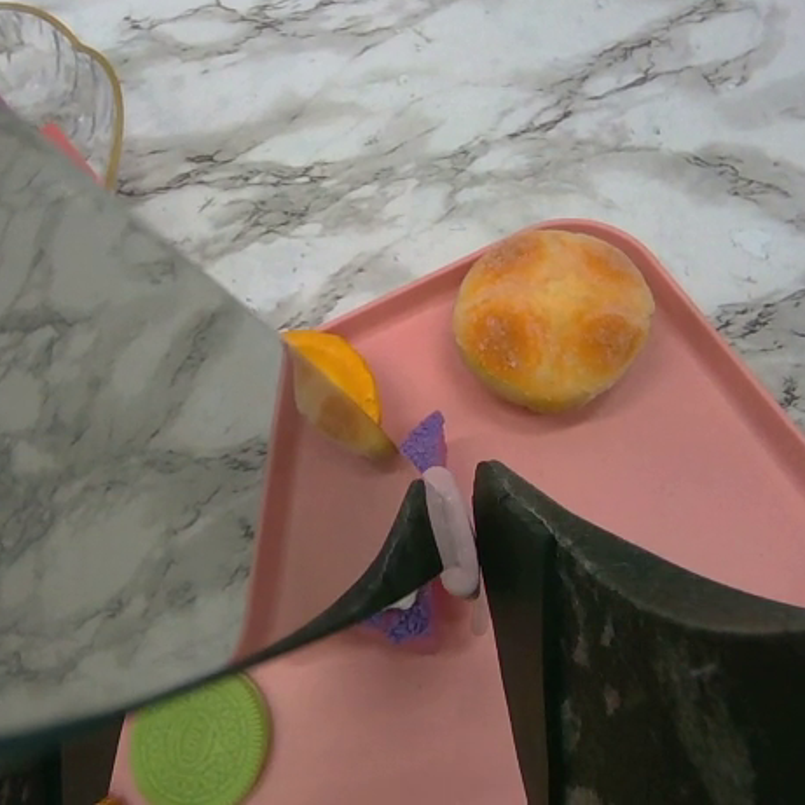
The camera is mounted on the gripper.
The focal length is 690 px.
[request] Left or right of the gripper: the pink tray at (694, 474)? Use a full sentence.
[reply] The lateral correction needed for the pink tray at (694, 474) is to the right.
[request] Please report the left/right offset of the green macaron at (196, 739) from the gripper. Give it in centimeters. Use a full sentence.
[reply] The left-right offset of the green macaron at (196, 739) with respect to the end effector is 4.2 centimeters to the left.
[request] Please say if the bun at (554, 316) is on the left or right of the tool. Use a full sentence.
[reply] Relative to the gripper, the bun at (554, 316) is on the right.
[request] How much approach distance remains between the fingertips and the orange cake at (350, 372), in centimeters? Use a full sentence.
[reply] Looking down the gripper's axis, the fingertips are behind the orange cake at (350, 372) by 7.5 centimeters.
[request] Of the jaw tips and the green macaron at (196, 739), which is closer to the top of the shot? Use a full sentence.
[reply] The jaw tips are nearer the top of the shot than the green macaron at (196, 739).
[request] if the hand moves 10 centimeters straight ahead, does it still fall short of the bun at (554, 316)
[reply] Nope.
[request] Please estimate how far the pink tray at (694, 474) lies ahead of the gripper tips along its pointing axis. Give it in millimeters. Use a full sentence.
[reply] For the fingertips to be even with the pink tray at (694, 474), the arm must advance 44 millimeters.
